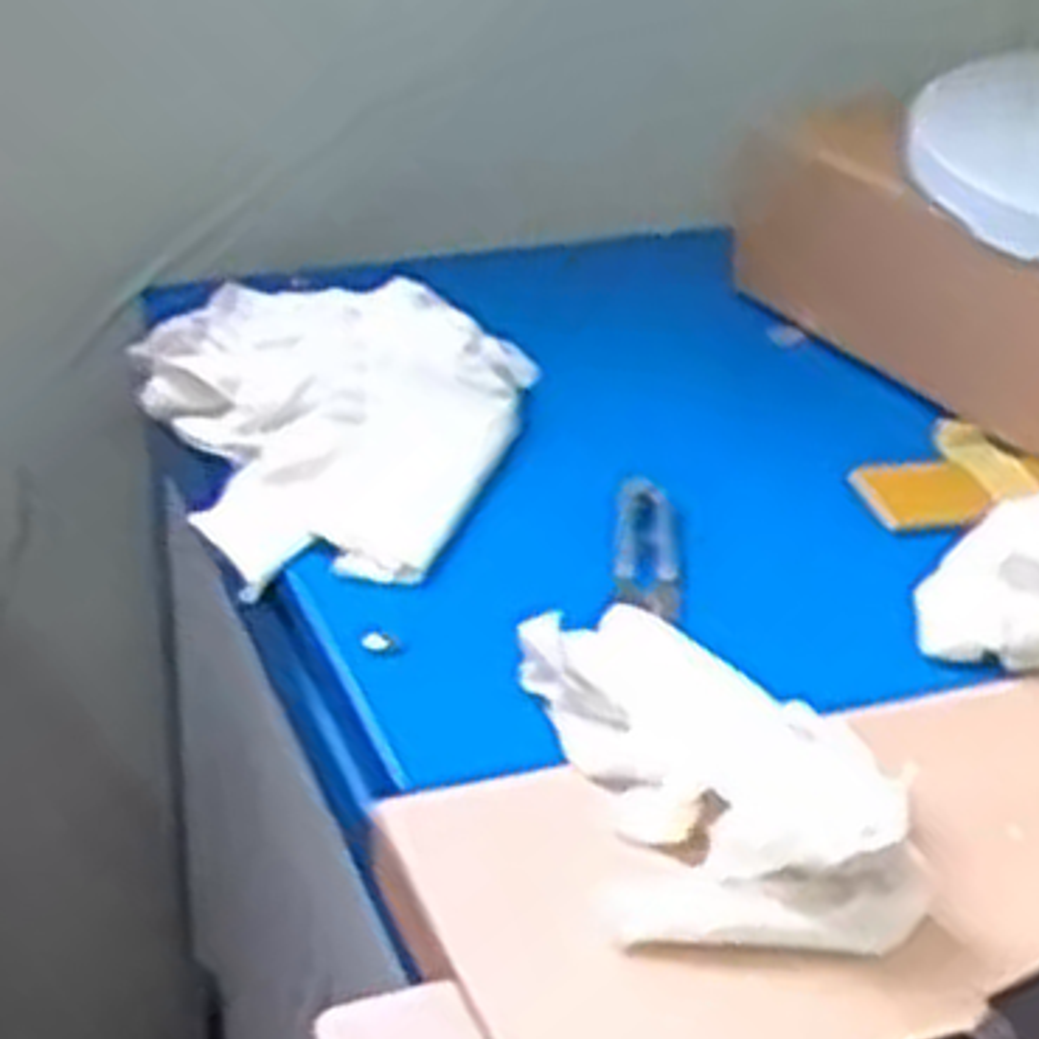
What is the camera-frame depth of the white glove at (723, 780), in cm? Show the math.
Edges: (520, 626), (926, 915)
Real size across the line of sight ≈ 15.6 cm
Apparent size = sqrt((926 - 520)^2 + (915 - 626)^2) = 498 px
Focal length ≈ 2150 px
Depth = focal length * real size / apparent size = 2150 * 15.6 / 498 = 67.3 cm
